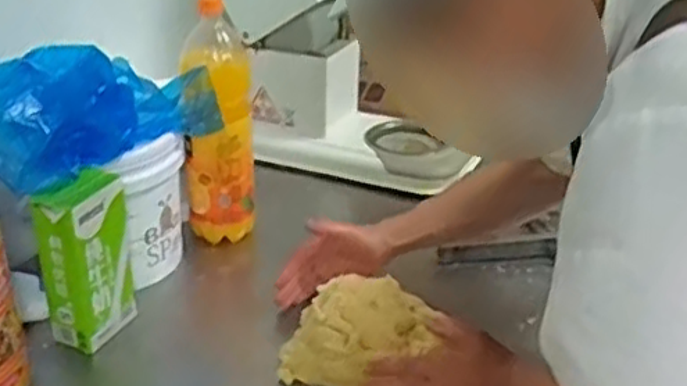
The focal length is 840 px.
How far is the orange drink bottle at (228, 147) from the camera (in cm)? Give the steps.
Endpoints: (211, 0), (220, 242)
True size ≈ 33.3 cm
Apparent size = sqrt((220 - 211)^2 + (242 - 0)^2) = 242 px
Distance = focal length * true size / apparent size = 840 * 33.3 / 242 = 115.6 cm
